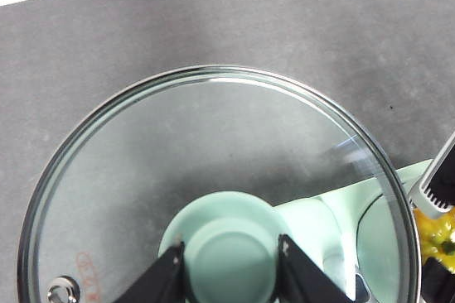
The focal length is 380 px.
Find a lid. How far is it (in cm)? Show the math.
Location: (186, 135)
Endpoints: (28, 213), (404, 197)
Span in the image = √((404 - 28)² + (213 - 197)²) = 376 px
True span ≈ 15.1 cm
Distance from the camera = focal length × true span / span in the image = 380 × 15.1 / 376 = 15.3 cm
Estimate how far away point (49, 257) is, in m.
0.15
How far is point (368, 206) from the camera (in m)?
0.39
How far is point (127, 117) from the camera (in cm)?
15.6
